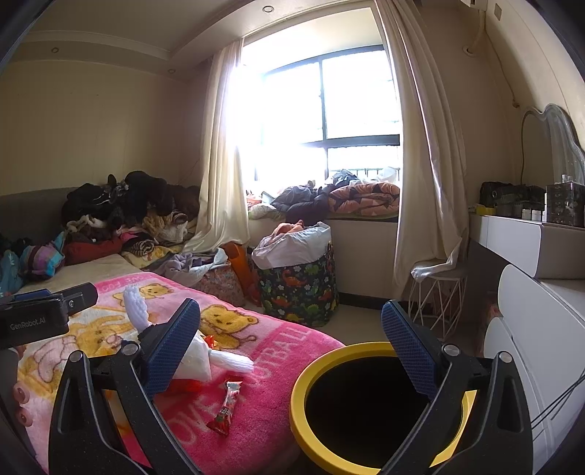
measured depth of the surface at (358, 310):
5.0 ft
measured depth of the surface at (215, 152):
5.9 ft
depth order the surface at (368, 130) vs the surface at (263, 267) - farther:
the surface at (368, 130)
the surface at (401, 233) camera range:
4.0 ft
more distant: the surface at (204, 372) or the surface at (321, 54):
the surface at (321, 54)
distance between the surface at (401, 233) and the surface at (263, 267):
2.8 ft
